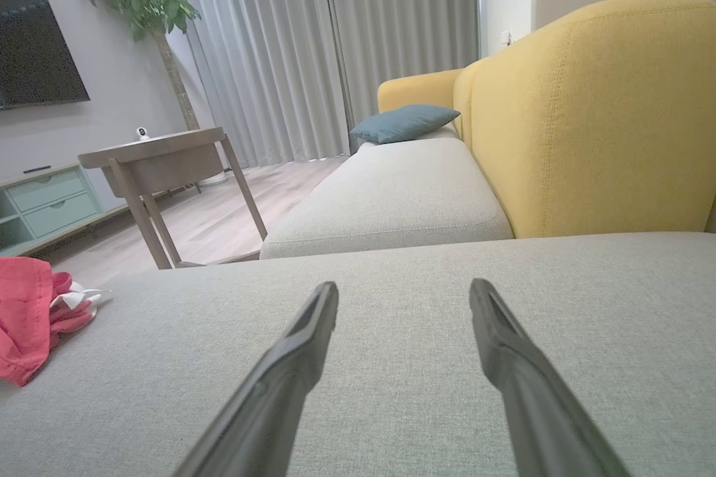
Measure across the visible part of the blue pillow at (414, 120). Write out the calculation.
Real size ~ 51.7 cm
Opposite edges: (361, 137), (452, 109)
Size in the image = sqrt((452 - 361)**2 + (137 - 109)**2) = 95 px
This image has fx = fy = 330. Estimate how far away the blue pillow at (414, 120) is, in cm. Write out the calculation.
Depth = focal length * real size / size in the image = 330 * 51.7 / 95 = 179.6 cm
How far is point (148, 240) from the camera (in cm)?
103.0
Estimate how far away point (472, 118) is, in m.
1.43
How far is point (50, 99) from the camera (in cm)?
202.5
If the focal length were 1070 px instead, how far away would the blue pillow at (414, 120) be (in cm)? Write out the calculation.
Depth = focal length * real size / size in the image = 1070 * 51.7 / 95 = 582.3 cm
